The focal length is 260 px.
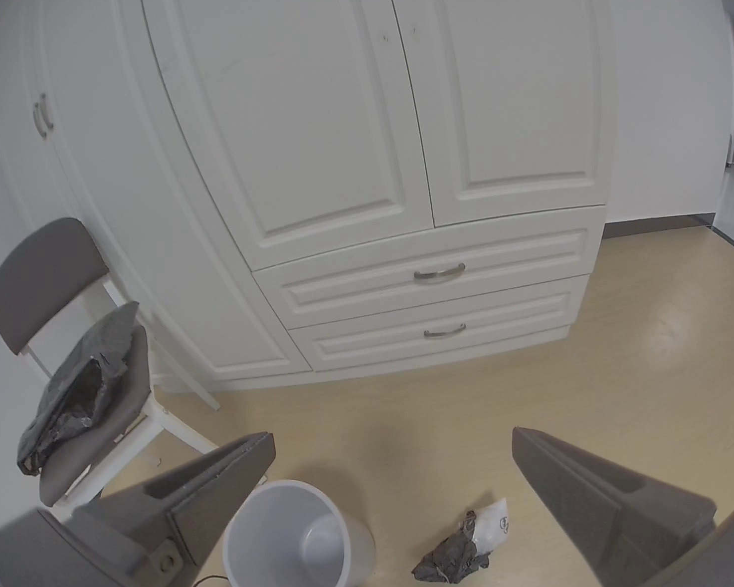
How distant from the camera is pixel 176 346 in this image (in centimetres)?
72.8

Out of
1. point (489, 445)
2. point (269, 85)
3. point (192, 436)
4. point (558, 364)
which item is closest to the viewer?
point (269, 85)

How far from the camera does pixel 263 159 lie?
409 mm

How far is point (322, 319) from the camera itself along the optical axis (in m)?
0.63

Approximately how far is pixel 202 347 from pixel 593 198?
109.5 cm

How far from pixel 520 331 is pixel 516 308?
101 mm

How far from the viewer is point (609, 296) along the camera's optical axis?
2.390 feet

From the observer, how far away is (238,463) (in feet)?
0.22

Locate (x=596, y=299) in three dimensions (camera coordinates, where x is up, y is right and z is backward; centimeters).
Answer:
(-1.3, 84.5, -74.1)

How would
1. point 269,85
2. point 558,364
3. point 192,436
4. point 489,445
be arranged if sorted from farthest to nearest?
point 558,364 → point 489,445 → point 192,436 → point 269,85

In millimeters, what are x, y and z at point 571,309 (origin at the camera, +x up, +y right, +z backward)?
(-39, 563, -585)

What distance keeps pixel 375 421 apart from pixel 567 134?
0.79 m

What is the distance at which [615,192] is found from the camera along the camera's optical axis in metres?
0.85

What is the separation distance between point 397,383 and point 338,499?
1.175 feet

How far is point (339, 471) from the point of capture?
22.57 inches

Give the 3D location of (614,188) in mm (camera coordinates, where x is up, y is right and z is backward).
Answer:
(508, 1136, -842)

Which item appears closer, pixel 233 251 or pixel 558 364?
pixel 233 251

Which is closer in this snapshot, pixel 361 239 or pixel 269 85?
pixel 269 85

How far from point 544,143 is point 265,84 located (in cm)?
48.0

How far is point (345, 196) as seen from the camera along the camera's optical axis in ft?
1.48

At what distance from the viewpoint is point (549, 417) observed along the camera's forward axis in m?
0.52

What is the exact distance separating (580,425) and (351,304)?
2.131 feet
